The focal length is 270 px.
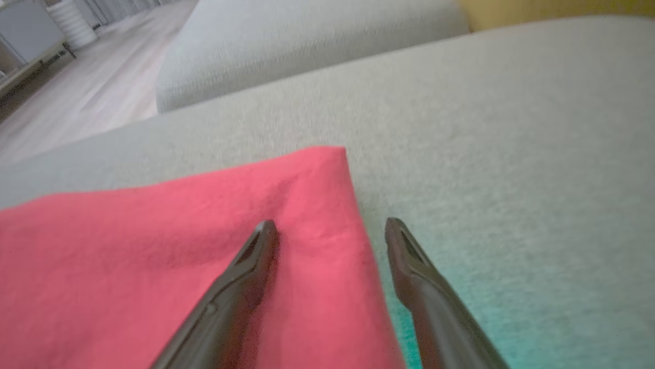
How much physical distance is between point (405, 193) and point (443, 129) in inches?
2.33

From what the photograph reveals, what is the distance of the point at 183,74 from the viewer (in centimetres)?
45.3

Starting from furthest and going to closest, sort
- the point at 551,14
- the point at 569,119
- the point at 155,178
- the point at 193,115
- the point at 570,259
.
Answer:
the point at 551,14
the point at 193,115
the point at 155,178
the point at 569,119
the point at 570,259

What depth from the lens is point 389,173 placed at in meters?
0.15

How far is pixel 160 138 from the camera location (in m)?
0.24

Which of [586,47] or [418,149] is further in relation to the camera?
[586,47]

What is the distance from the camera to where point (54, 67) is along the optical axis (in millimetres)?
2274

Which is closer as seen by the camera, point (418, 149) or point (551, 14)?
point (418, 149)

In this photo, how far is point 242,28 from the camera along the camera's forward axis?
18.81 inches

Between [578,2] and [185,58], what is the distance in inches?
23.20

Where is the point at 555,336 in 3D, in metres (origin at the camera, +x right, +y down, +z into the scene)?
(0.080, 0.053, 0.088)

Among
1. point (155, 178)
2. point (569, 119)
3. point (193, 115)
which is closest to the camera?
point (569, 119)

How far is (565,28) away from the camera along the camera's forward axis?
0.843ft

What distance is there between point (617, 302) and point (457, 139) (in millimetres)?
105

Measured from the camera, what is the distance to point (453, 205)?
0.433 ft

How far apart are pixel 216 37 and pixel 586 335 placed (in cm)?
57.0

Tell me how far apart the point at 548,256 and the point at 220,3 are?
75.4 centimetres

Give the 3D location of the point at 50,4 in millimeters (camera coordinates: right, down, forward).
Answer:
(-2372, -1551, 2270)

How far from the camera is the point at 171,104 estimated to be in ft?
1.49

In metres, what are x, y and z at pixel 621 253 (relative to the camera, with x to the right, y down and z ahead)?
(0.119, 0.027, 0.102)

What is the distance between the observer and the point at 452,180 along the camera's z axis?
0.467 feet

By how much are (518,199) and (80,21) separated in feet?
11.58

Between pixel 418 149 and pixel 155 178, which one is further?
pixel 155 178
